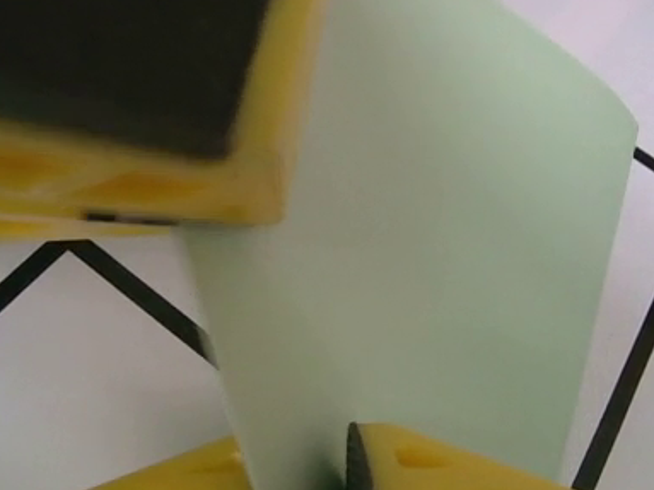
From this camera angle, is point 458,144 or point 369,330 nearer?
point 369,330

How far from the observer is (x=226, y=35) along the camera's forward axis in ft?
0.14

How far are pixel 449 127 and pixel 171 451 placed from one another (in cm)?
8.9

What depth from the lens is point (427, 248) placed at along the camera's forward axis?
0.14 metres

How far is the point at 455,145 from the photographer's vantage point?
148mm

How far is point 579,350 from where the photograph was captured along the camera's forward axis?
0.440 feet

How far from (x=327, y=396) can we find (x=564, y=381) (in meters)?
0.05

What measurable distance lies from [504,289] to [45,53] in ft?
0.38

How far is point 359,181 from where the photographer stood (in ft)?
0.45

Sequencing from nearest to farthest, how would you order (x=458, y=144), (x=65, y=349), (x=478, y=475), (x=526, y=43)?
(x=478, y=475)
(x=65, y=349)
(x=458, y=144)
(x=526, y=43)

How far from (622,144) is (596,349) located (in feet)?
0.18

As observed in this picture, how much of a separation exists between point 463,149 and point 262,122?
10.7cm

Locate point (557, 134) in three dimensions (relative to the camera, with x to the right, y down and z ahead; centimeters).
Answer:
(5.4, -2.6, 15.8)

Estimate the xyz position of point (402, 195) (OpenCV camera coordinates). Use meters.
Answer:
(0.015, -0.010, 0.139)

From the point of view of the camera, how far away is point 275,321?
12.1 centimetres

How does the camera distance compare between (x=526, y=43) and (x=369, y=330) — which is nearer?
(x=369, y=330)

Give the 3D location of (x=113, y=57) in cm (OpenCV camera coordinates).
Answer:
(-1.2, -1.1, 3.8)

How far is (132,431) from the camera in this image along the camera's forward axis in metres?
0.11

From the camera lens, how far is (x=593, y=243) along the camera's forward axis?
0.481ft

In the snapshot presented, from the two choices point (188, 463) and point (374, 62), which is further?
point (374, 62)

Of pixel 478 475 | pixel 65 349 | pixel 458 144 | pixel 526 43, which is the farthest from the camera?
pixel 526 43

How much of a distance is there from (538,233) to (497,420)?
4.2cm

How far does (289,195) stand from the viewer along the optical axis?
0.431ft
